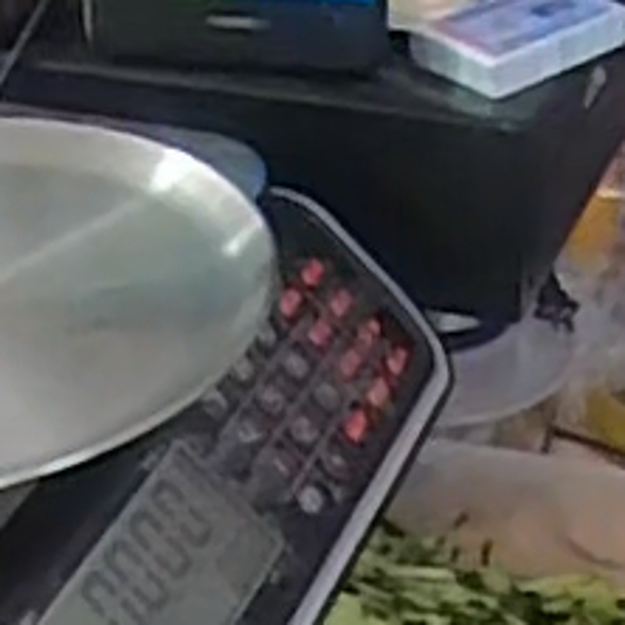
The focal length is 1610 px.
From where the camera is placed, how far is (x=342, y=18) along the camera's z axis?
728 millimetres

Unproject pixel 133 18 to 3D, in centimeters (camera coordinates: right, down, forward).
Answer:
(-7.9, -13.0, 73.5)

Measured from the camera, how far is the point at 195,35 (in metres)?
0.73

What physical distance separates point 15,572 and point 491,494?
1.455ft

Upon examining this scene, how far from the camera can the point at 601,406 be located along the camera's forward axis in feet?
3.47

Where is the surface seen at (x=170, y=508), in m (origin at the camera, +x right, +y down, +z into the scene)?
(-0.050, 0.069, 0.571)

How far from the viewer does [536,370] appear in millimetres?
985

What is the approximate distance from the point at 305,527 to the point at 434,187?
223 millimetres

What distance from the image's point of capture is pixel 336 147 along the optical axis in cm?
74.3

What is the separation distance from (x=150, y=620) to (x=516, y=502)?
40.9 cm

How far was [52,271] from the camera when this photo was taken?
2.019ft

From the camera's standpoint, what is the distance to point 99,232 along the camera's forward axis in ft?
2.08

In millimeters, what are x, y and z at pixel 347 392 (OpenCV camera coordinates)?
(14, 33, 660)

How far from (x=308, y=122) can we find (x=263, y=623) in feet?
0.83

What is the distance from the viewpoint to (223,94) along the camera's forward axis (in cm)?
73.3

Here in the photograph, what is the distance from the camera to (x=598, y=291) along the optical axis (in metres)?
1.06
